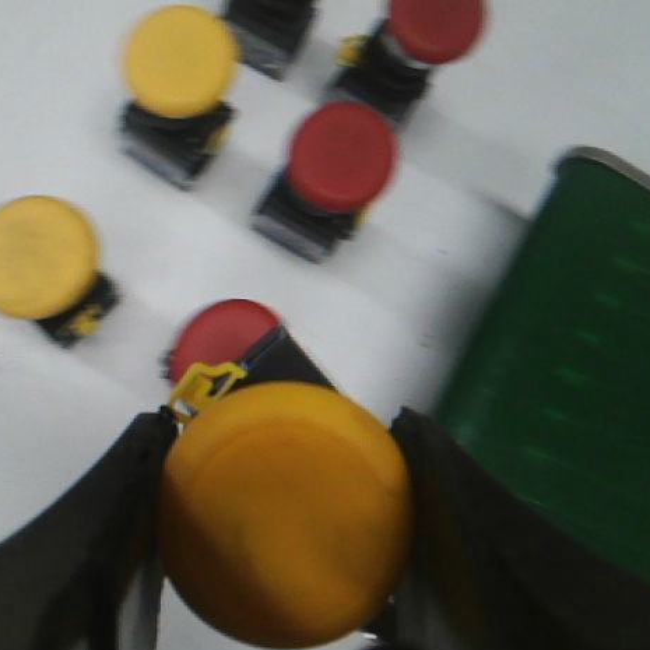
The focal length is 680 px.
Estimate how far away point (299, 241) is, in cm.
27.6
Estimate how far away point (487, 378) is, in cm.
22.5
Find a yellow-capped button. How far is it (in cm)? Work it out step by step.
Pixel: (287, 510)
Opposite edges: (160, 515), (410, 515)
Apparent size = 410 - 160 = 250 px
True size ≈ 3.8 cm
Distance = focal length · true size / apparent size = 680 · 3.8 / 250 = 10.3 cm
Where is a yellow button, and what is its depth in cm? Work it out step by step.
Pixel: (181, 55)
Opposite edges: (127, 44), (230, 78)
Apparent size = √((230 - 127)² + (78 - 44)²) = 108 px
True size ≈ 3.4 cm
Distance = focal length · true size / apparent size = 680 · 3.4 / 108 = 21.4 cm
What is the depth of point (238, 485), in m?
0.10
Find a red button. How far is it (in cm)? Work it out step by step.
Pixel: (343, 153)
Opposite edges: (328, 210), (355, 103)
Apparent size = √((355 - 328)² + (210 - 103)²) = 110 px
True size ≈ 3.8 cm
Distance = focal length · true size / apparent size = 680 · 3.8 / 110 = 23.5 cm
